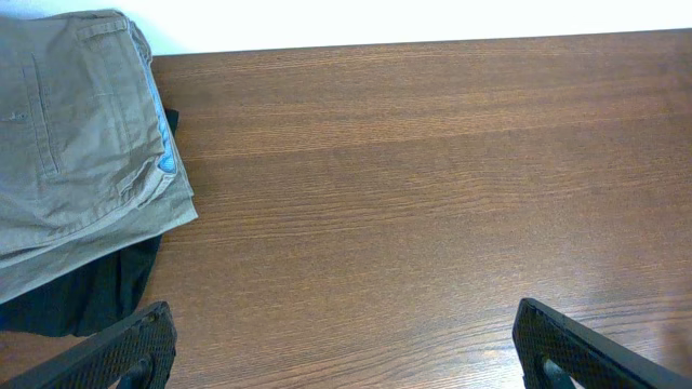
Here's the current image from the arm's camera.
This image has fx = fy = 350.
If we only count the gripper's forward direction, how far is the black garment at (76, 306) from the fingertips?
about 7.3 in
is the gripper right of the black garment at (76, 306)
yes
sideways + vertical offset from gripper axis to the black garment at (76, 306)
left 10.4 in, then down 6.9 in
